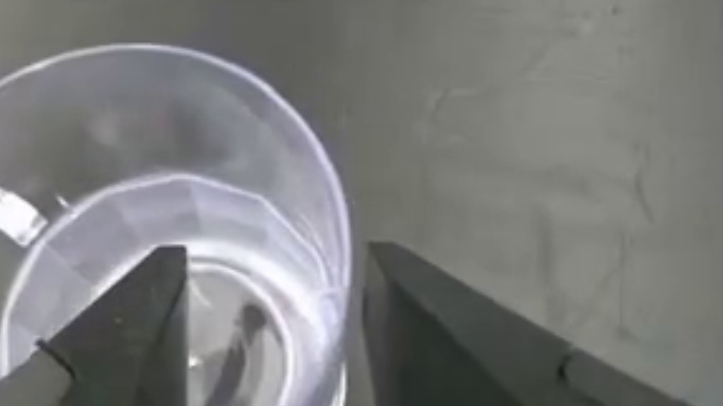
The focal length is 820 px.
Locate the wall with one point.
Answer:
(336, 258)

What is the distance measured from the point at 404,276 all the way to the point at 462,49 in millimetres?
140

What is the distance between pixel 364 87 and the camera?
0.220m

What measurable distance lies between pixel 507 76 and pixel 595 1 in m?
0.032

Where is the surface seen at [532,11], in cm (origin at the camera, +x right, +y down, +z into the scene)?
(4.4, -5.1, 22.6)

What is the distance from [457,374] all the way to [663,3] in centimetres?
17.5

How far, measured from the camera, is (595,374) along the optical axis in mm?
73

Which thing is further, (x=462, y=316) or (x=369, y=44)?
(x=369, y=44)

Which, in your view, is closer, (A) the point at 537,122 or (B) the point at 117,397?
(B) the point at 117,397

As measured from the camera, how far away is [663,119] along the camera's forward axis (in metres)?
0.213

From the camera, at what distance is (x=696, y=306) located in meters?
0.199

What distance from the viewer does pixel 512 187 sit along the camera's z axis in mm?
209

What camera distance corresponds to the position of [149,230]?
0.147 meters

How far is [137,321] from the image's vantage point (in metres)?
0.079

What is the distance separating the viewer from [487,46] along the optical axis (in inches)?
8.76

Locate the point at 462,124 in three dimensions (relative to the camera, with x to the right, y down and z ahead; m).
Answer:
(0.024, -0.020, 0.215)

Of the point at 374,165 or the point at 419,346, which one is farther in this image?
the point at 374,165

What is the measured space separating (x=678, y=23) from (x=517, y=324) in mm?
164
